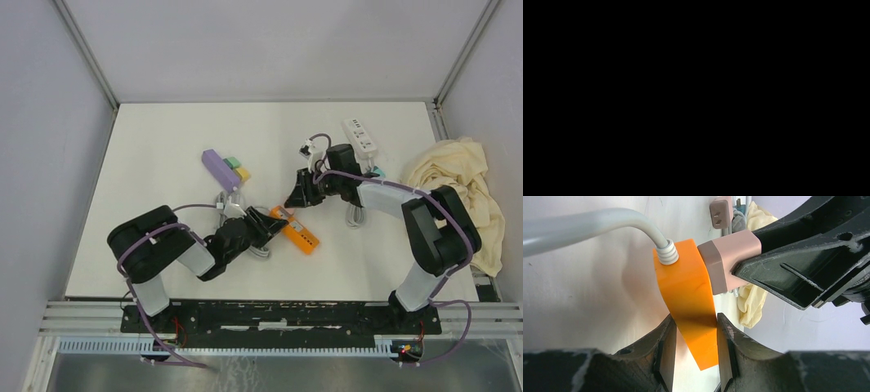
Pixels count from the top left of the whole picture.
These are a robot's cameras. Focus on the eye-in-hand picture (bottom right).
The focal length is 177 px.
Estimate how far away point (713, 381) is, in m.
0.353
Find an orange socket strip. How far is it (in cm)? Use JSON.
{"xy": [688, 298], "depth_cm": 11.2}
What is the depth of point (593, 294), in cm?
11.3
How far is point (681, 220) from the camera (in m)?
0.204
